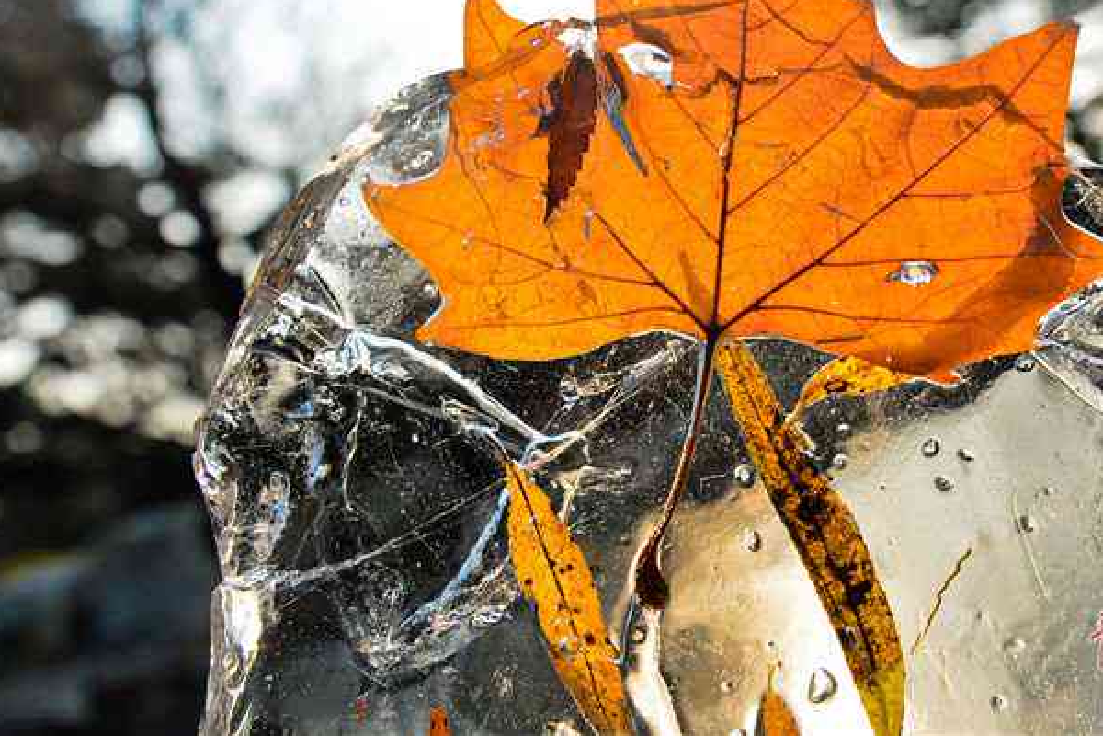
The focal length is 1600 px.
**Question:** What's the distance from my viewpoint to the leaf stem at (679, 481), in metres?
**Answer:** In this image, the depth of the leaf stem at (679, 481) is roughly 0.337 m.

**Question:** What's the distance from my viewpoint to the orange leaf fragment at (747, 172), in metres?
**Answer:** In this image, the depth of the orange leaf fragment at (747, 172) is roughly 0.326 m.

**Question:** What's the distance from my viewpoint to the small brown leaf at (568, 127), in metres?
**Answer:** In this image, the depth of the small brown leaf at (568, 127) is roughly 0.326 m.

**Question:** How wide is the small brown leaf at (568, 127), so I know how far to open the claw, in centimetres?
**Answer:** The width across the small brown leaf at (568, 127) works out to 1.0 cm.

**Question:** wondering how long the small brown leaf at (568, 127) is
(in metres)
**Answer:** Judging from the image, the small brown leaf at (568, 127) is about 0.034 m long.

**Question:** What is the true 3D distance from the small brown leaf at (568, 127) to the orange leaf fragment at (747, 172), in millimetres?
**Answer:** Measured in 3D, the distance from the small brown leaf at (568, 127) to the orange leaf fragment at (747, 172) is 37 mm.

